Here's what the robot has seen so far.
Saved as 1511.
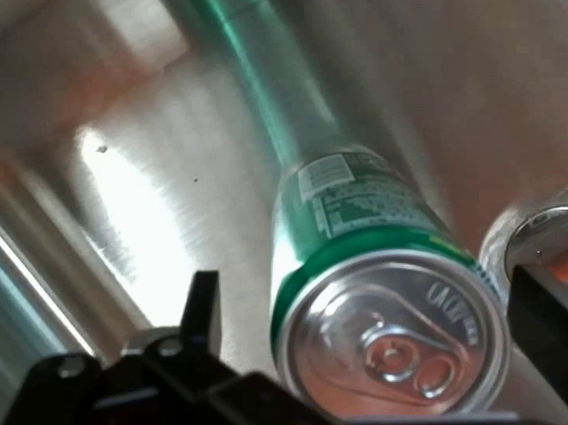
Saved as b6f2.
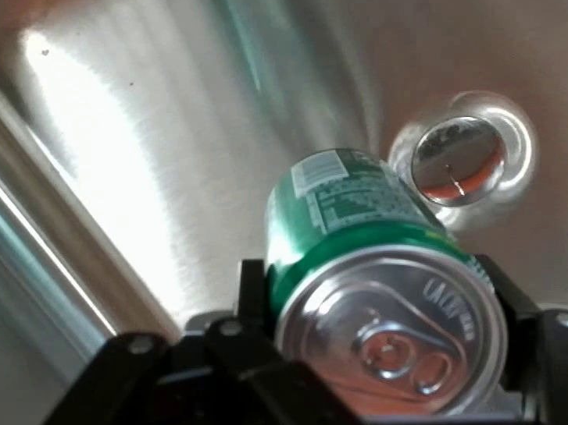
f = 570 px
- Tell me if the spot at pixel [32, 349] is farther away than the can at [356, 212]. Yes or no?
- Yes.
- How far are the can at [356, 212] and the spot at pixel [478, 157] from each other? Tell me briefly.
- Approximately 136mm.
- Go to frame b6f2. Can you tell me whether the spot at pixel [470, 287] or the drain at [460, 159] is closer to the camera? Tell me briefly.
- The spot at pixel [470, 287] is closest.
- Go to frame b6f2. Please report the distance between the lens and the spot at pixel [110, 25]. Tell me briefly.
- Close to 233mm.
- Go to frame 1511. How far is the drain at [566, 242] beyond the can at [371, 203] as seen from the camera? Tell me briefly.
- 74mm behind.
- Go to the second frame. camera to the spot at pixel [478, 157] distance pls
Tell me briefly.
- Approximately 261mm.
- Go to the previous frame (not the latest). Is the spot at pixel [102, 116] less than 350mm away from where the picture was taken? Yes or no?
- Yes.
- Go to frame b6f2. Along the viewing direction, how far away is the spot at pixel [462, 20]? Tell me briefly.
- Roughly 238mm from the viewpoint.
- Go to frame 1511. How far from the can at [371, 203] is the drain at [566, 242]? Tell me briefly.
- Somewhere around 115mm.
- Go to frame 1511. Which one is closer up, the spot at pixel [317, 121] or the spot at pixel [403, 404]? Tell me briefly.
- The nearer one is the spot at pixel [403, 404].
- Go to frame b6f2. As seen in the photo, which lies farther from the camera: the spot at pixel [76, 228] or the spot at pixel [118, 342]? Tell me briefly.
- It's the spot at pixel [76, 228].
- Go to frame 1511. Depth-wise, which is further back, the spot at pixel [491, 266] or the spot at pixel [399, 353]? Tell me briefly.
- The spot at pixel [491, 266] is farther.
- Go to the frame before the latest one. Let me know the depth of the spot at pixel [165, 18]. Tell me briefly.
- It's 203mm away.
